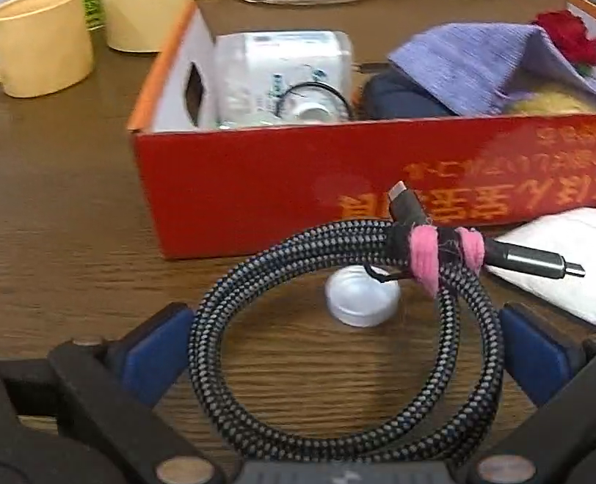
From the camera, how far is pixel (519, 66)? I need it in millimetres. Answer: 267 mm
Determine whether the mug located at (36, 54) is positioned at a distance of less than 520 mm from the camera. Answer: yes
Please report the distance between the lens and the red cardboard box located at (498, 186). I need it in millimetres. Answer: 247 mm
